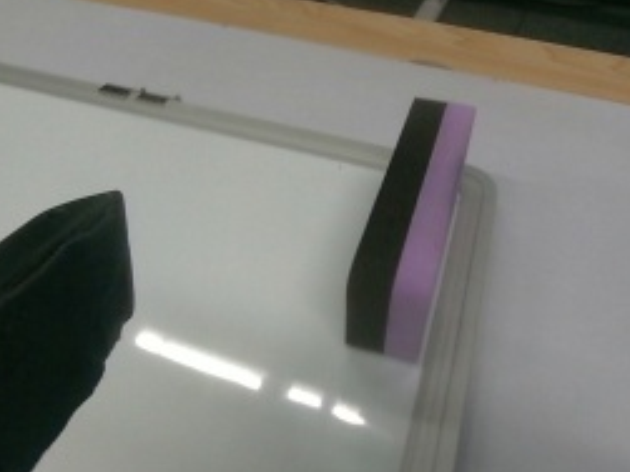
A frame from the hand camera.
**Compute the depth of the eraser seen at [410, 227] in camera coordinates. In centimeters, please. Just the number.**
19.2

**teleop here, will the eraser seen at [410, 227] fit between the pads at 1.2 centimeters open?**
no

